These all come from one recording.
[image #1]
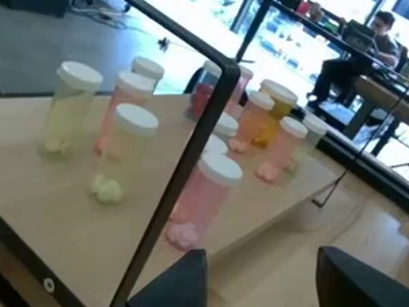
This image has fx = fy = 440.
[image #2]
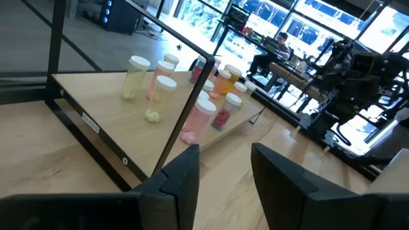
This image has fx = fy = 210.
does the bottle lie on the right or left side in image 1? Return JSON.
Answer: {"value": "left"}
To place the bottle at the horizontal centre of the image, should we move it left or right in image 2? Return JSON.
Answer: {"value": "right"}
